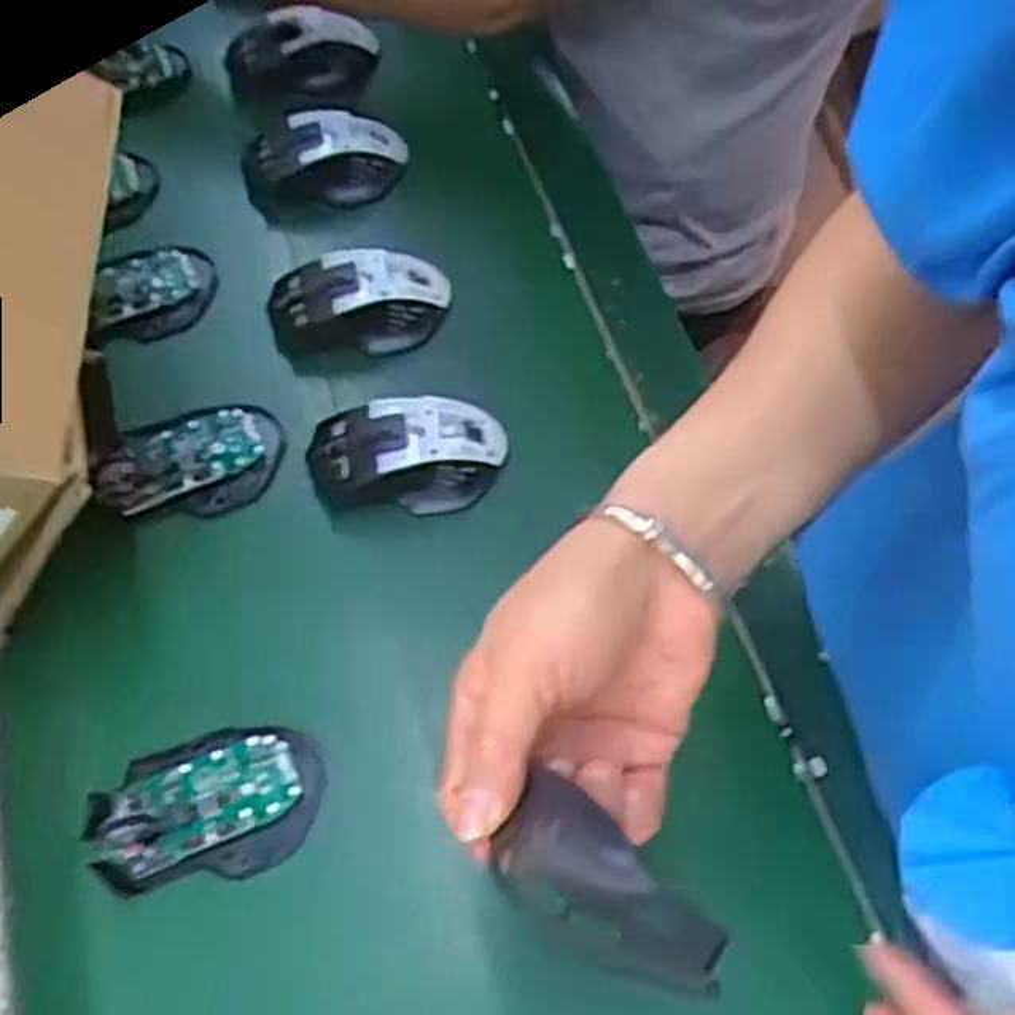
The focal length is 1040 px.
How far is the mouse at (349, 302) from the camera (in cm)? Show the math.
Opposite edges: (267, 301), (452, 299)
True size ≈ 12.2 cm
Apparent size = √((452 − 267)² + (301 − 299)²) = 185 px
Distance from the camera = focal length × true size / apparent size = 1040 × 12.2 / 185 = 68.6 cm
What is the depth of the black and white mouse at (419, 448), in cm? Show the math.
Opposite edges: (305, 456), (508, 455)
True size ≈ 12.3 cm
Apparent size = √((508 − 305)² + (456 − 455)²) = 203 px
Distance from the camera = focal length × true size / apparent size = 1040 × 12.3 / 203 = 63.0 cm
